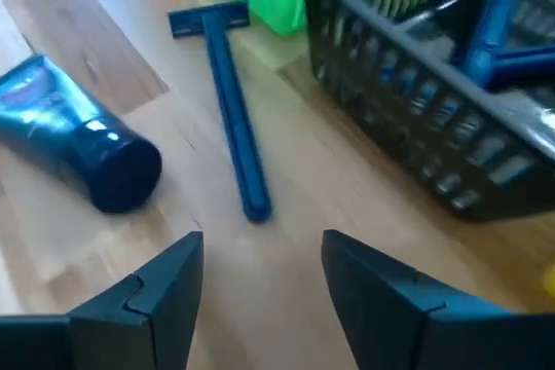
Report the horizontal and vertical correction that brings the gripper in line with the blue razor seen at (232,113).
a: 1.2 cm to the left, then 3.6 cm up
b: 1.2 cm to the left, then 3.6 cm down
a
How far must I translate sideways so my jaws align with the black basket seen at (436,103)?
a: 4.2 cm to the left
b: 4.2 cm to the right
b
If the gripper moves 2 cm in the direction it points, is it still short of the blue razor seen at (232,113), or not?
a: No
b: Yes
b
